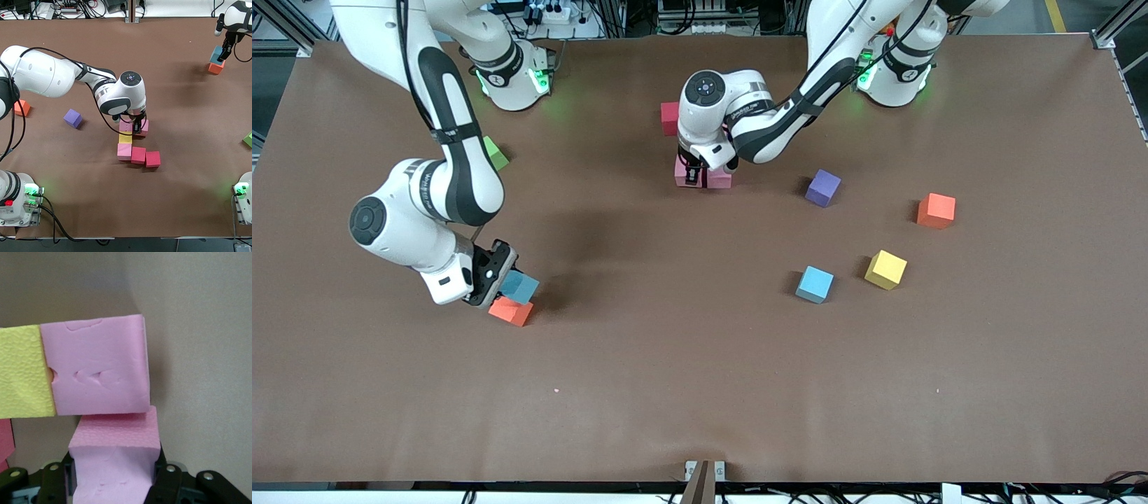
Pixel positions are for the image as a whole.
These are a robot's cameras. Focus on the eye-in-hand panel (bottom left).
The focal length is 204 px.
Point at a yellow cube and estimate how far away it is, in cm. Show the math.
Position in the image: (6, 374)
Endpoints: (2, 328), (10, 417)
Apparent size = √((10 − 2)² + (417 − 328)²) = 89 px
Physical size ≈ 5.8 cm
Depth = focal length × physical size ÷ apparent size = 204 × 5.8 ÷ 89 = 13.3 cm
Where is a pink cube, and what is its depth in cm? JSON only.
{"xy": [114, 462], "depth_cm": 12.2}
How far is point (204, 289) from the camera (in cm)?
15.7
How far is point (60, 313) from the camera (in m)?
0.175
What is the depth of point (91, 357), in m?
0.122
